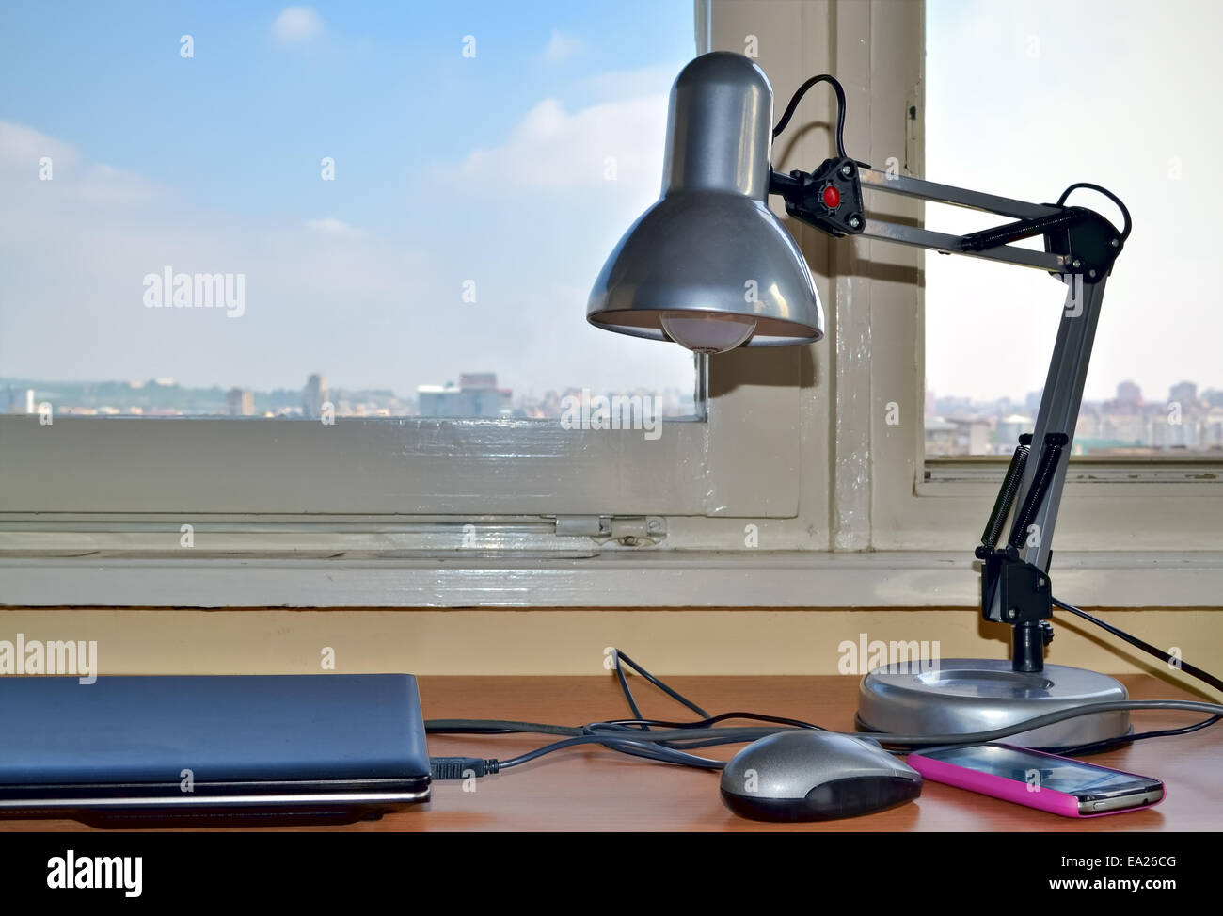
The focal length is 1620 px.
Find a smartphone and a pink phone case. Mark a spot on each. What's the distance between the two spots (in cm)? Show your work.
Smartphone: pixel (1039, 778), depth ≈ 78.7 cm
Pink phone case: pixel (1015, 786), depth ≈ 78.3 cm
Difference in the image plane ≈ 1.3 cm
Depth difference = 78.7 - 78.3 = 0.4 cm
Straight-line distance = √(difference in the image plane² + depth difference²) = √(1.3² + 0.4²) = 1.4 cm
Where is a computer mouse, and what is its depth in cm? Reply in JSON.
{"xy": [815, 778], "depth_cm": 75.3}
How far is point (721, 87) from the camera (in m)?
0.86
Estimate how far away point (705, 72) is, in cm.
87.4
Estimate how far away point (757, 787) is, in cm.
75.4
